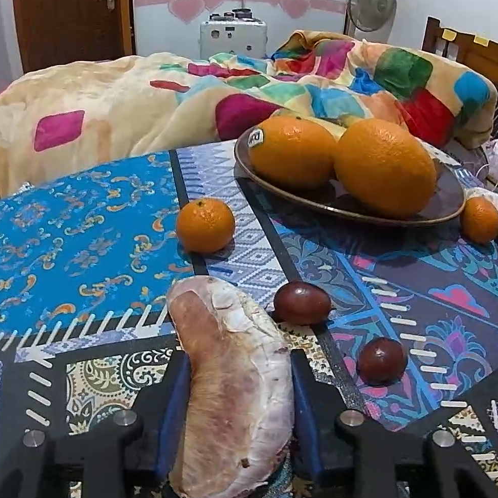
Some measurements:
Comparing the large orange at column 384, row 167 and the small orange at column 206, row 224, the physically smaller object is the small orange.
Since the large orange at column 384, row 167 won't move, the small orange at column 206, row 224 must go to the right in the image to meet it.
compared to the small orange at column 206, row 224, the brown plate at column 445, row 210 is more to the right in this shot.
